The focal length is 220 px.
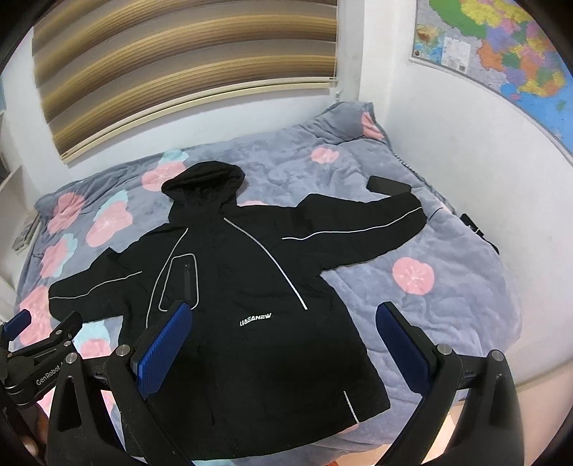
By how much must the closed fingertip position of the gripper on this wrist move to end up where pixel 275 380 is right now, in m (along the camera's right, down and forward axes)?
(-0.018, 0.218, 0.209)

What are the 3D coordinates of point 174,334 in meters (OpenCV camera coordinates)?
(-0.052, 0.045, 0.087)

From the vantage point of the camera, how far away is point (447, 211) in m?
0.56

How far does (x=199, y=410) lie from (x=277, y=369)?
173mm

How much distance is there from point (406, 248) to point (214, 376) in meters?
0.55

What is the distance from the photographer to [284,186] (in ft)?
2.35

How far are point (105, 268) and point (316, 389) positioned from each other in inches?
23.87

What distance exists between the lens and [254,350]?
1.242 ft

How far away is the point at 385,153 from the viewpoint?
0.78 meters

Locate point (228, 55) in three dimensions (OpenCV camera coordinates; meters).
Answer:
(-0.223, -0.720, 0.617)

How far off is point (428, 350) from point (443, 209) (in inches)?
27.23

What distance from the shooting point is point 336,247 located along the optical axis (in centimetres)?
52.0

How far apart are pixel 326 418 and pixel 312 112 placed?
3.757 feet

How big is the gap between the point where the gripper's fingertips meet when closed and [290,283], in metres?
0.35

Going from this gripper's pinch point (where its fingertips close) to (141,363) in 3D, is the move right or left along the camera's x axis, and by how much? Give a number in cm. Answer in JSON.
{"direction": "left", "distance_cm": 5.5}

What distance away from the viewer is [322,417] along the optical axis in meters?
0.28

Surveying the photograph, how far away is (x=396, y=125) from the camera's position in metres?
0.83

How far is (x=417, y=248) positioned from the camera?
530 mm

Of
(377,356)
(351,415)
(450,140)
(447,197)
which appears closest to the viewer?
(351,415)

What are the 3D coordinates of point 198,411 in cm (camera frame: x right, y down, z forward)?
(-15.7, 31.4, 28.7)

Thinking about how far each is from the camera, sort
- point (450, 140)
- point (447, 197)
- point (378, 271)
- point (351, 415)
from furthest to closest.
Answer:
point (447, 197) > point (450, 140) > point (378, 271) > point (351, 415)

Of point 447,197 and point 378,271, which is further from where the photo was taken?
point 447,197

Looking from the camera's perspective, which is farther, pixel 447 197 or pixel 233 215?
pixel 447 197

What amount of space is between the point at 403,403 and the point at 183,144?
116.5 centimetres

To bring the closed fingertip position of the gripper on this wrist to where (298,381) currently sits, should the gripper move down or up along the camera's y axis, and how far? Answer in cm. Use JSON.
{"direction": "down", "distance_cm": 21.8}

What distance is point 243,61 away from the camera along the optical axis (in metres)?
0.66

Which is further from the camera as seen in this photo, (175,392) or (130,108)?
(130,108)
